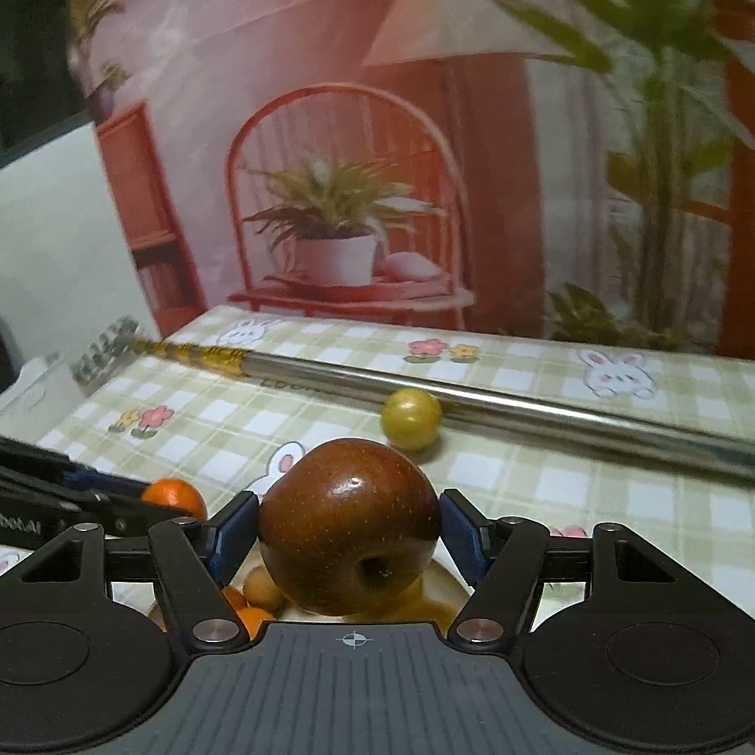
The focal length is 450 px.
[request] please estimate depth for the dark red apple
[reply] 11.9 centimetres
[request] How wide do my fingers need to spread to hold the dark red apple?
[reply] 5.7 centimetres
